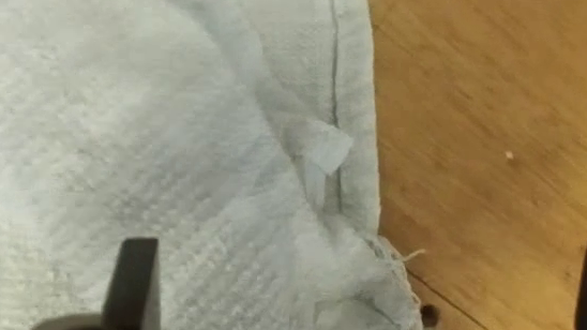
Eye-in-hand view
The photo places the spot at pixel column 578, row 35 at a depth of 0.28 metres.
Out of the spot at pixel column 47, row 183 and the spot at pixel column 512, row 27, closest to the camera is the spot at pixel column 47, row 183.
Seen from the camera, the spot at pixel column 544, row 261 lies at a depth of 0.29 metres.
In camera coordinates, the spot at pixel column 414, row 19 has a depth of 0.27 metres.
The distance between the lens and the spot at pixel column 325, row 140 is 0.26 metres.
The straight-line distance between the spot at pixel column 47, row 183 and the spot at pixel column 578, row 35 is 0.19 metres.
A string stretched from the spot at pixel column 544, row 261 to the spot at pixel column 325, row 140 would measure 0.10 metres.
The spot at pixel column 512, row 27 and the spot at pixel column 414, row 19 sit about 0.03 metres from each other.
